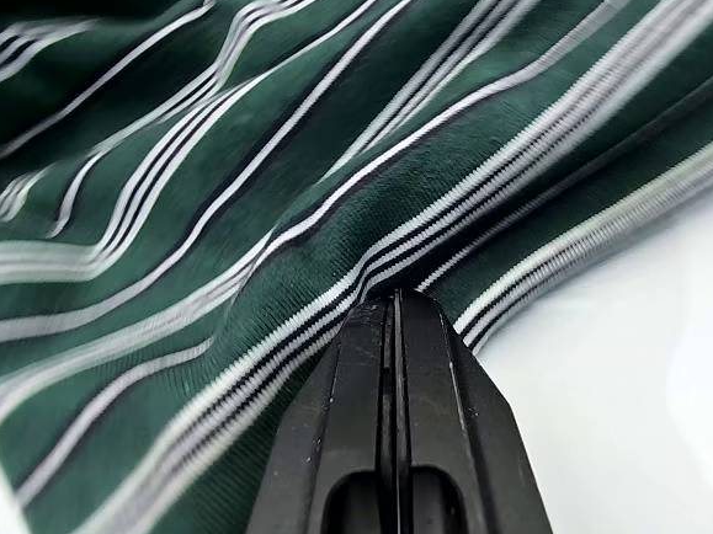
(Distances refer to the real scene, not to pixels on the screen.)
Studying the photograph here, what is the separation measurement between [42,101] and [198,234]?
0.104 m

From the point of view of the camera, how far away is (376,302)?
3.24 inches

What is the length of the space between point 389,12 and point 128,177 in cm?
9.8

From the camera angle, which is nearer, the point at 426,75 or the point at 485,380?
the point at 485,380

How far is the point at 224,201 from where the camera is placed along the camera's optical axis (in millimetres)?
115

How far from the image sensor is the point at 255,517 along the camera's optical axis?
0.160 ft

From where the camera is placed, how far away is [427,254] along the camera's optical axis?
89mm

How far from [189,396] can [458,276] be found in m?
0.067

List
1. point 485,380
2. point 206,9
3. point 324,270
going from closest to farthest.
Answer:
point 485,380, point 324,270, point 206,9

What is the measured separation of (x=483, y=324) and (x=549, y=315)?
16 mm

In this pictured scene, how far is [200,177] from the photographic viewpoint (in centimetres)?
12.0

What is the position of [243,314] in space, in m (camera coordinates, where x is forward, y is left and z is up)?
(0.083, 0.025, -0.011)

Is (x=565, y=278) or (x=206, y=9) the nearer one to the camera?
(x=565, y=278)

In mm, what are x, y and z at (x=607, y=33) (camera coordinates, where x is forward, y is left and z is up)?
(87, -57, 53)

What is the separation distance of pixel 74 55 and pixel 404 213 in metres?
0.158

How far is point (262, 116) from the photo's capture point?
4.60 inches

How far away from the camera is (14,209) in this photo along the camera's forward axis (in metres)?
0.137

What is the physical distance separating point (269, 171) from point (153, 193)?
0.137ft

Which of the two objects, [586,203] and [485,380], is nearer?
[485,380]

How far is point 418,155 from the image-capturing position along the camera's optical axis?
0.283 feet

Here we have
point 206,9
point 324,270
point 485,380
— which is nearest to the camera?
point 485,380

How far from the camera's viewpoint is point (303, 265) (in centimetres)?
8.3

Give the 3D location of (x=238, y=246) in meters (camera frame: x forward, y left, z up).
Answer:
(0.110, 0.034, 0.006)
